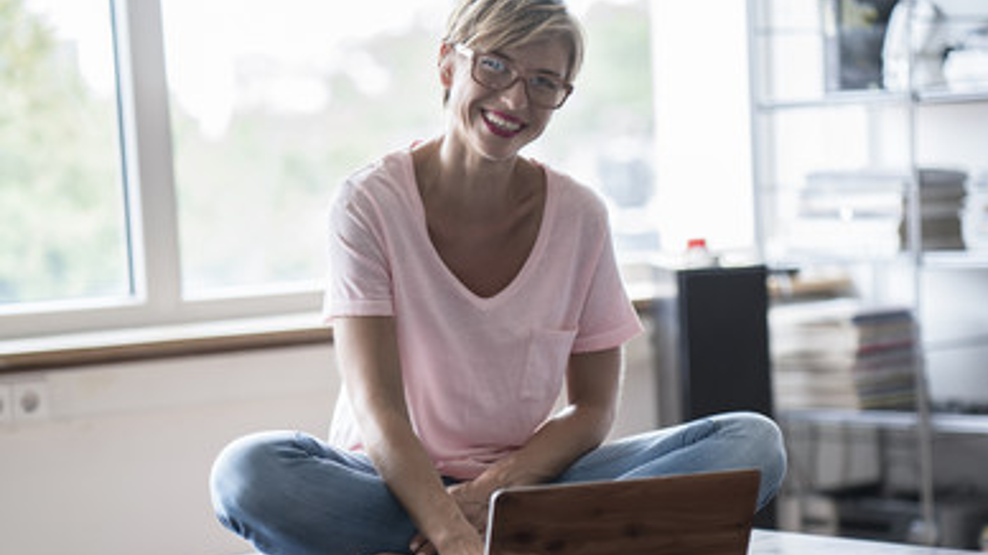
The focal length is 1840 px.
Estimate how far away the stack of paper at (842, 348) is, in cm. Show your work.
Edges: (770, 355), (913, 355)
Physical size ≈ 32.1 cm
Size in pixels = 913 - 770 = 143 px
Distance = focal length * physical size / size in pixels = 1840 * 32.1 / 143 = 413.0 cm
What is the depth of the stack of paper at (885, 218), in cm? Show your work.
Edges: (795, 214), (964, 207)
Physical size ≈ 36.9 cm
Size in pixels = sqrt((964 - 795)^2 + (214 - 207)^2) = 169 px
Distance = focal length * physical size / size in pixels = 1840 * 36.9 / 169 = 401.8 cm
